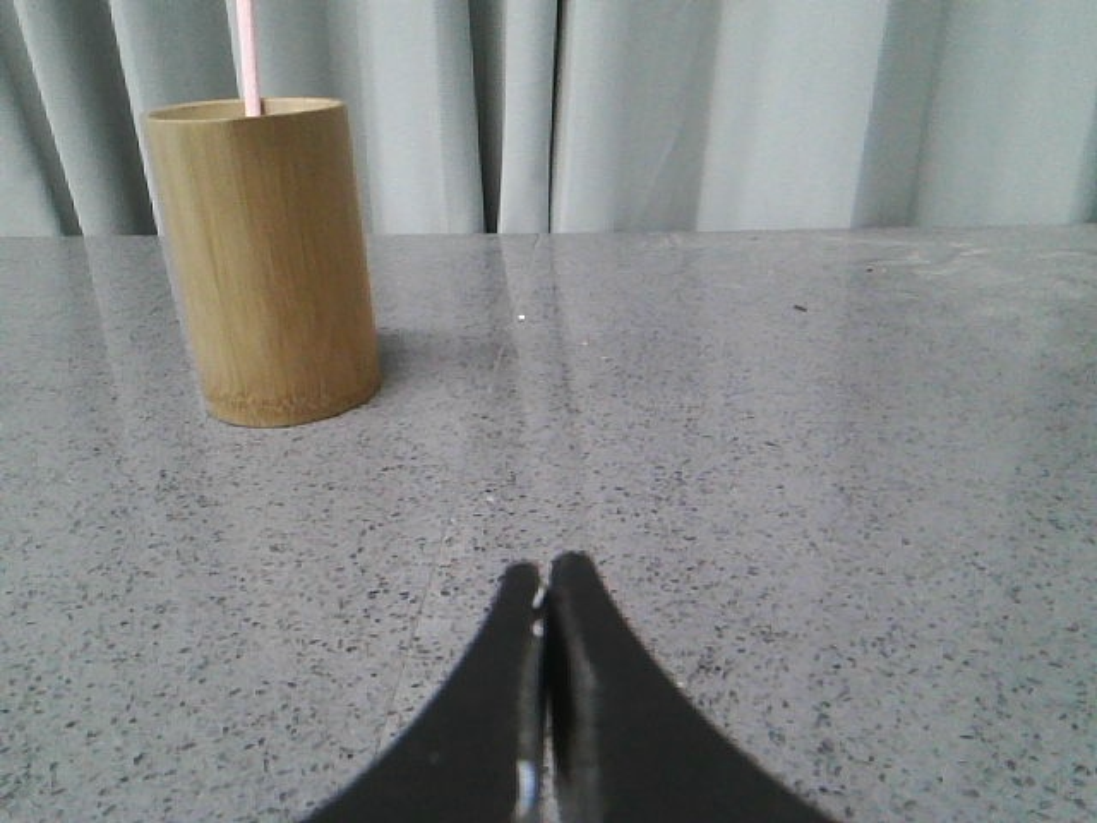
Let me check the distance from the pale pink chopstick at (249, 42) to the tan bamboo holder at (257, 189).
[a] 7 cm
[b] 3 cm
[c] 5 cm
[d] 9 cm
d
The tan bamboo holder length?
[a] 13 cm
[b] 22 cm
a
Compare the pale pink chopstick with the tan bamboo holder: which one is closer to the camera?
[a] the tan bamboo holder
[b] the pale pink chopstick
a
